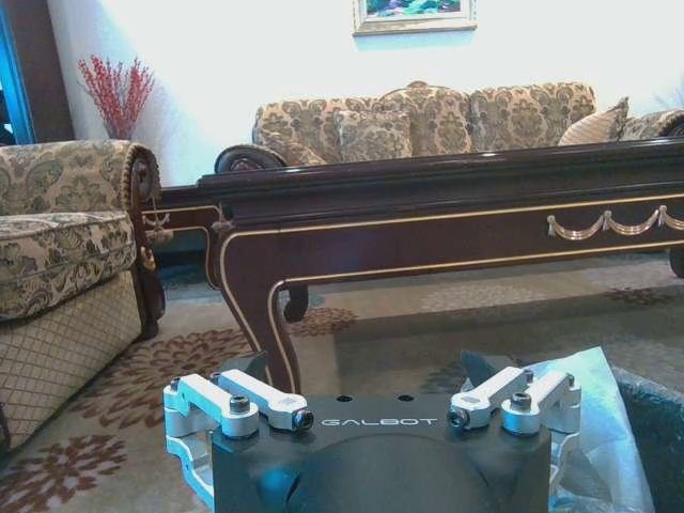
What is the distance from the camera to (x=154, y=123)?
104.04 inches

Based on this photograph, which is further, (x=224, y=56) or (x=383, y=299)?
(x=224, y=56)

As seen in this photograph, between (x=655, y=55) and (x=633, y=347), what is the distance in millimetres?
2691

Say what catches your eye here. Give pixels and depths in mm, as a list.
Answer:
- liner [599, 422]: 404 mm

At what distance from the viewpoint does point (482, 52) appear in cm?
271.9

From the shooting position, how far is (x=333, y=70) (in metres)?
2.673

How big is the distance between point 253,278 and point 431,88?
2.199 m

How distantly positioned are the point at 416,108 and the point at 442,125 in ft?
0.616

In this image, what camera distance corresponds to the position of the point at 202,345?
4.418 ft

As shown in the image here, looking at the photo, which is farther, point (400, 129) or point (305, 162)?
point (400, 129)

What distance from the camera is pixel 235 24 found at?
101.51 inches

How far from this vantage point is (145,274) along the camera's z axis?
1404 millimetres

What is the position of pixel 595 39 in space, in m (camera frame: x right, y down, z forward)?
(1.652, -1.467, 2.745)

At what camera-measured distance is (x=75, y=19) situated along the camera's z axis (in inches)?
98.73

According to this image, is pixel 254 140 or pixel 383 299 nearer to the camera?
pixel 383 299

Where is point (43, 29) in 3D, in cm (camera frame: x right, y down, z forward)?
(-172.7, -133.6, 239.9)

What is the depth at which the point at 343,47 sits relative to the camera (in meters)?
2.653

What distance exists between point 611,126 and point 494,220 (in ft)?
6.023
